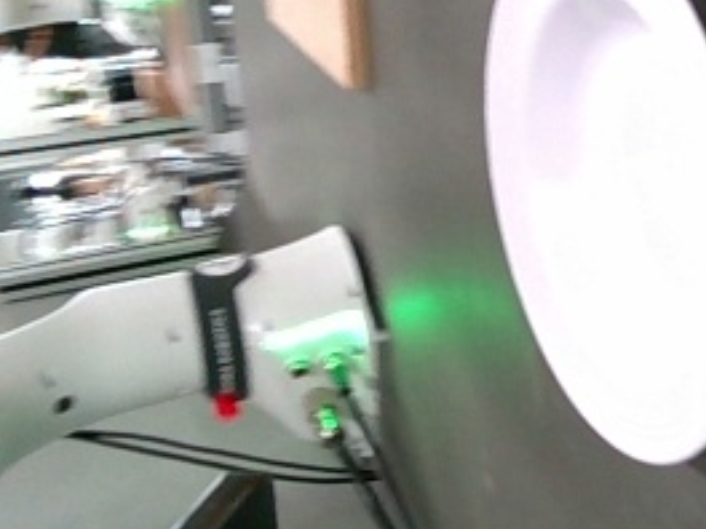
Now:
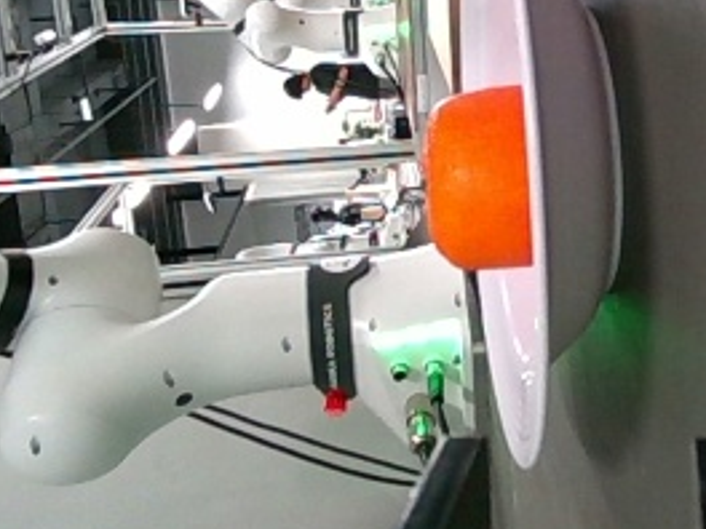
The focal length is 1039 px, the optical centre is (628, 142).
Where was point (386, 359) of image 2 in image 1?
[282, 357]
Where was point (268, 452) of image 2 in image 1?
[140, 464]
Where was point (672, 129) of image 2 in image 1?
out of view
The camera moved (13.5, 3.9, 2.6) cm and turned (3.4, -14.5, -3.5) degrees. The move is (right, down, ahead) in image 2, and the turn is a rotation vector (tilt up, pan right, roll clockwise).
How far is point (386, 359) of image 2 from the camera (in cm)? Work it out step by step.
Same point in image 1: (282, 357)
Lens distortion: small
Without the rotation = (282, 357) rotated by (-3.4, 14.5, 3.5) degrees = (541, 397)
Parallax in x = 541 − 386 = 155 px
Pixels from centre = 541 − 628 = -87 px
Depth = (focal length × move right − pixels from centre × move ahead) ÷ parallax = (1039 × 13.5 − (-87) × 2.6) ÷ 155 = (14026.5 − (-226.2)) ÷ 155 = 14252.7 ÷ 155 = 92.0 cm
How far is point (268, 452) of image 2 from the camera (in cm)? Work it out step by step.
Same point in image 1: (140, 464)
Lens distortion: small
Without the rotation = (140, 464) rotated by (-3.4, 14.5, 3.5) degrees = (408, 482)
Parallax in x = 408 − 268 = 140 px
Pixels from centre = 408 − 628 = -220 px
Depth = (focal length × move right − pixels from centre × move ahead) ÷ parallax = (1039 × 13.5 − (-220) × 2.6) ÷ 140 = (14026.5 − (-572)) ÷ 140 = 14598.5 ÷ 140 = 104.3 cm
